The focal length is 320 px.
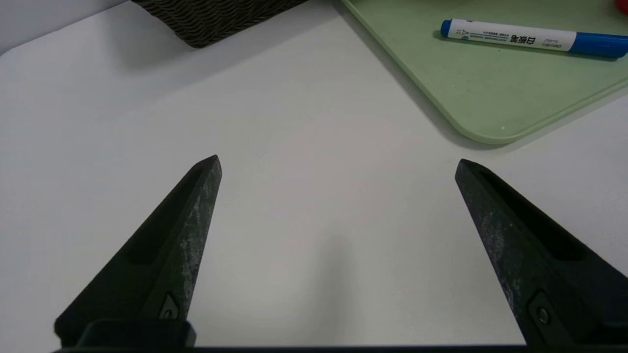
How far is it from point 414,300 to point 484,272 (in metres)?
0.05

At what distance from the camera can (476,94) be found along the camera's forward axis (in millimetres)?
264

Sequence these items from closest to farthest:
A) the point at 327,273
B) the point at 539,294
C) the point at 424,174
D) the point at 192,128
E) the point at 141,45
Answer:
the point at 539,294
the point at 327,273
the point at 424,174
the point at 192,128
the point at 141,45

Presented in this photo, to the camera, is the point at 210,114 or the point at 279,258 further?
the point at 210,114

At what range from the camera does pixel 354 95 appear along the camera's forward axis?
28.8 centimetres

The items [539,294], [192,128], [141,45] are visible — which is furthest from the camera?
[141,45]

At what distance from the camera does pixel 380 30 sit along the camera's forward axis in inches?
12.57

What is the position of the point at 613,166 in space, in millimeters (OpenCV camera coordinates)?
(210, -8, 219)

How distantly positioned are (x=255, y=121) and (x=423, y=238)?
177 millimetres

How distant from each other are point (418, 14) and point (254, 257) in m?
0.29

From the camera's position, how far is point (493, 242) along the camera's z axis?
0.323ft

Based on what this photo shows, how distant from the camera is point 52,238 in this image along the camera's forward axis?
0.27 m

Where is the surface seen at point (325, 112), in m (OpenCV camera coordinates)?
(0.010, -0.060, 0.285)

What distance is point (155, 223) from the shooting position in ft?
0.28

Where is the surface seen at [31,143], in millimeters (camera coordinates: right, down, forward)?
(-298, -37, 331)

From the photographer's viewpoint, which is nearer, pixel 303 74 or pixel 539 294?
pixel 539 294

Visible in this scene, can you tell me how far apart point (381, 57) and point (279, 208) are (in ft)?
0.58

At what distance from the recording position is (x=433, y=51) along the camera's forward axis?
11.57 inches

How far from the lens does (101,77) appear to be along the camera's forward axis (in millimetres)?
365

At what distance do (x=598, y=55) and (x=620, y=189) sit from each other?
12.2 cm

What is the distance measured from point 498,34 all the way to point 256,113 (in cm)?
22.8

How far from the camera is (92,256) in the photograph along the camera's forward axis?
255 mm

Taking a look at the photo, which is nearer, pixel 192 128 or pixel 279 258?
pixel 279 258
